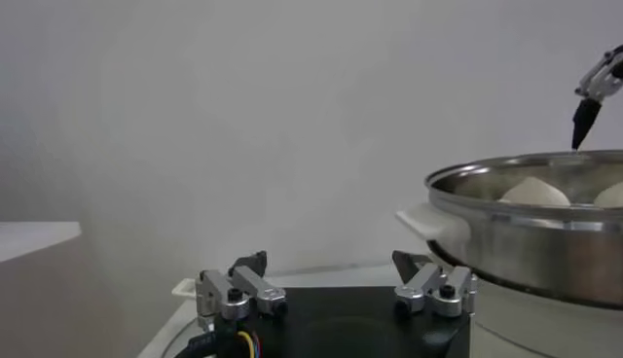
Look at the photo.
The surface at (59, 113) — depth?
Roughly 25.4 in.

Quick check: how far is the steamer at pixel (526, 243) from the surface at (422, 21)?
Somewhere around 19.0 in.

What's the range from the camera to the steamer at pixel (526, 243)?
Roughly 9.6 in.

